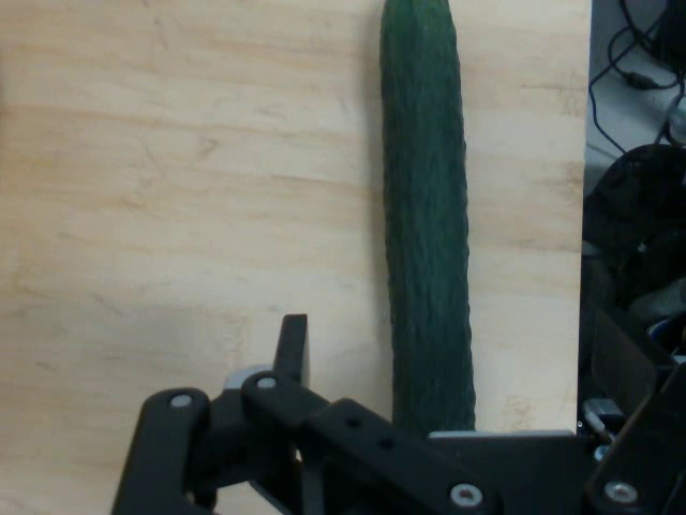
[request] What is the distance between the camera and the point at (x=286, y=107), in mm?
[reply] 337 mm
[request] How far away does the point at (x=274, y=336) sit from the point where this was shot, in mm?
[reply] 307 mm
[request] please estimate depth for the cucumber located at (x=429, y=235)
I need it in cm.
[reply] 28.9 cm
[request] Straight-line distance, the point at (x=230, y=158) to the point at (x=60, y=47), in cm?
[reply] 10.9 cm
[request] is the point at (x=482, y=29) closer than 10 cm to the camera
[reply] nope
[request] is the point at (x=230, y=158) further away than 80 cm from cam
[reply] nope
